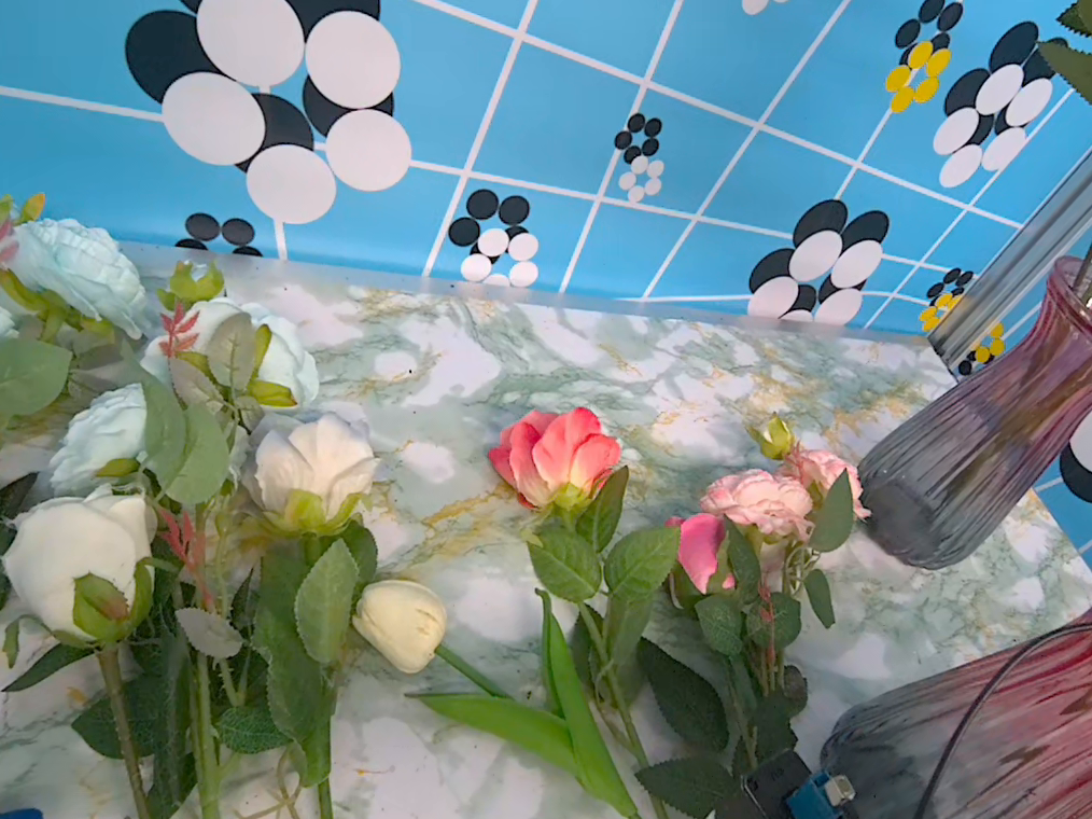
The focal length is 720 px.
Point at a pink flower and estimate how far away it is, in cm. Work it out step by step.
Pixel: (557, 457)
Opposite edges: (516, 490), (599, 421)
Apparent size = √((599 − 516)² + (490 − 421)²) = 108 px
True size ≈ 6.3 cm
Distance from the camera = focal length × true size / apparent size = 720 × 6.3 / 108 = 42.0 cm
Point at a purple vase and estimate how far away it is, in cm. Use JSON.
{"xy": [959, 461], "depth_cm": 51.6}
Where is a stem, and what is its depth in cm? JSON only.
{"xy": [112, 664], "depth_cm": 30.2}
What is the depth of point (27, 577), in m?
0.287
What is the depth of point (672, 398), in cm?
58.8
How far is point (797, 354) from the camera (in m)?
0.703
